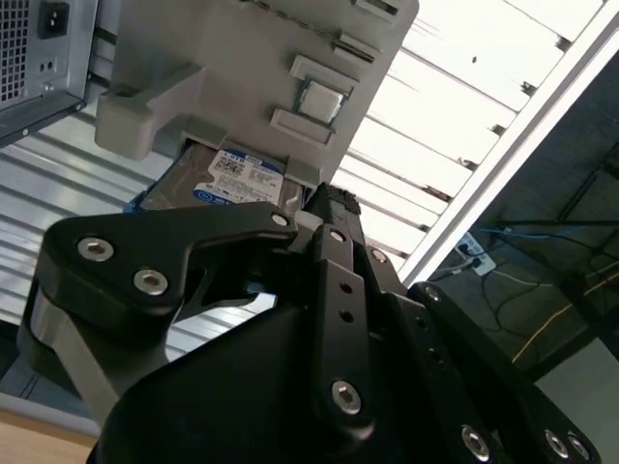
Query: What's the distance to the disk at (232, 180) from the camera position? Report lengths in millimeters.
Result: 297mm from the camera.
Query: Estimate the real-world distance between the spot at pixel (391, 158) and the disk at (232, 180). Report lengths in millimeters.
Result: Around 159mm, point to point.
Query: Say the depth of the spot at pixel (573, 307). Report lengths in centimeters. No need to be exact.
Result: Maybe 151cm.
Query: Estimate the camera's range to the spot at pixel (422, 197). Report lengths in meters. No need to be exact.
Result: It's 0.39m away.
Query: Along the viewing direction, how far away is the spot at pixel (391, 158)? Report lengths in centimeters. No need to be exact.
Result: That's 37cm.
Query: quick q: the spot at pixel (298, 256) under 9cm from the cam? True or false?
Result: false
